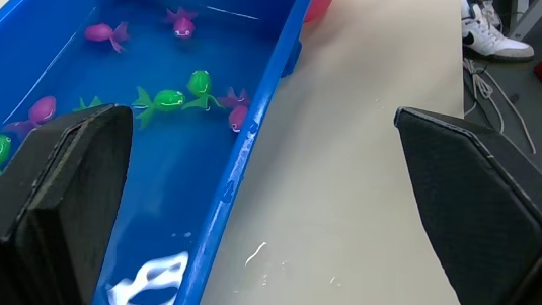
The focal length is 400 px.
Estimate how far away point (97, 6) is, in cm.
34.6
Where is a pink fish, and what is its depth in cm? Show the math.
Pixel: (100, 31)
Edges: (87, 39), (128, 37)
Size in the image = √((128 − 87)² + (39 − 37)²) = 41 px
True size ≈ 3.3 cm
Depth = focal length × true size / size in the image = 400 × 3.3 / 41 = 32.2 cm
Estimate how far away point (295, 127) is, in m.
0.318
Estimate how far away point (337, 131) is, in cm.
32.2
